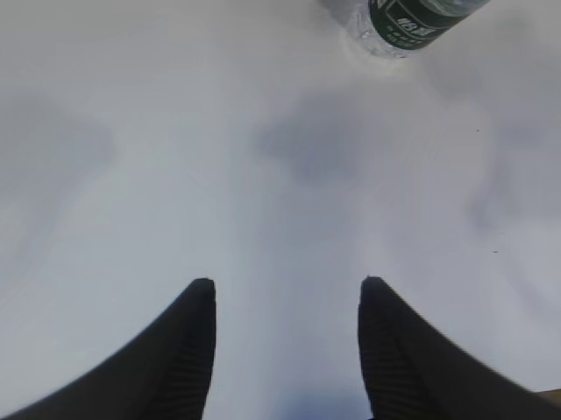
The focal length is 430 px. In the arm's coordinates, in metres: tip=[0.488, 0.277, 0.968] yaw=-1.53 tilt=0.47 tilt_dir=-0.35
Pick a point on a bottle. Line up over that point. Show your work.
Bottle: pixel (392, 28)
Where the gripper would land: (235, 255)
Offset right in the picture ≈ 0.099 m
Offset up in the picture ≈ 0.153 m
Picture right, in the arm's axes = (cos(yaw), sin(yaw)) = (cos(-1.53), sin(-1.53)) = (0.041, -0.999)
Picture up, in the arm's axes = (-sin(yaw), cos(yaw)) = (0.999, 0.041)
Move = offset right · picture right + offset up · picture up = 0.099 · (0.041, -0.999) + 0.153 · (0.999, 0.041) = (0.157, -0.093) m
Target = tip + move = (0.488, 0.277) + (0.157, -0.093) = (0.645, 0.184) m
Length of the move = √(0.157² + (-0.093)²) = 0.182 m
Already lined up (within 0.02 m)? 0.182 ≥ 0.02, so no
